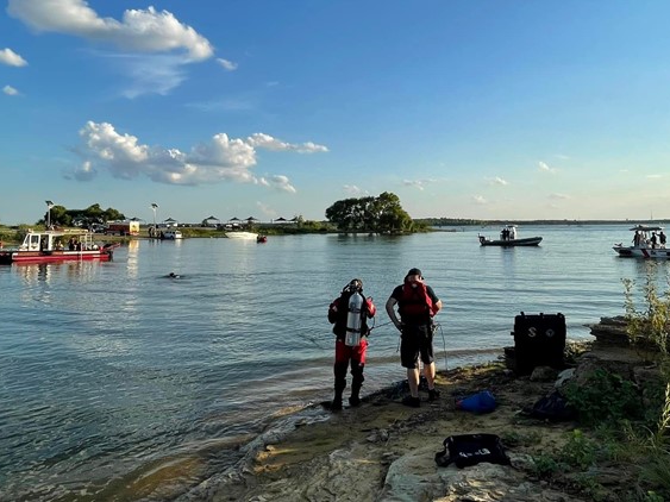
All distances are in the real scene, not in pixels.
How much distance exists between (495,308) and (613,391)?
13628mm

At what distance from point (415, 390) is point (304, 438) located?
1.79 m

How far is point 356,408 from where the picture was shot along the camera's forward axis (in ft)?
25.6

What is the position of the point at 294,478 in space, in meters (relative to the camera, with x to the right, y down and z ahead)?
(-0.40, 2.29, 5.25)

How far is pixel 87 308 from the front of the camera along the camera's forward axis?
69.7 ft

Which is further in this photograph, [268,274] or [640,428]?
[268,274]

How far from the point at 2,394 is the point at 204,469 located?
218 inches

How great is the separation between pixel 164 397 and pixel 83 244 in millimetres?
46883

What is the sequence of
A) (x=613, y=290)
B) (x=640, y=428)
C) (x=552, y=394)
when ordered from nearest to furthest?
(x=640, y=428)
(x=552, y=394)
(x=613, y=290)

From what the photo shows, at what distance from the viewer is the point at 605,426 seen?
4.96m

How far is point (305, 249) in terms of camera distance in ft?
241

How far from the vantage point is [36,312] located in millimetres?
20268

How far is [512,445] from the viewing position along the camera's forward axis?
5.05 meters

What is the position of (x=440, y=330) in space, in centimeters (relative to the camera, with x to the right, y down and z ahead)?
(304, 226, 1464)

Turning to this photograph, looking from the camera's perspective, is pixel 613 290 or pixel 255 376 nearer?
pixel 255 376

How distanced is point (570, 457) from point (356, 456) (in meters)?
2.12

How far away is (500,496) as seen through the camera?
3.77 m

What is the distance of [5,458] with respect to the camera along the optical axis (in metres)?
6.95

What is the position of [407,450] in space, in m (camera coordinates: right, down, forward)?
(0.77, 2.09, 5.39)

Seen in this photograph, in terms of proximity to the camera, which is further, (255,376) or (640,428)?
(255,376)

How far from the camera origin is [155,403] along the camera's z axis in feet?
29.8

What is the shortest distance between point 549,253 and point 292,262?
26.7m

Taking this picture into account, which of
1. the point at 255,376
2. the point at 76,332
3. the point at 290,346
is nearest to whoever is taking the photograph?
the point at 255,376
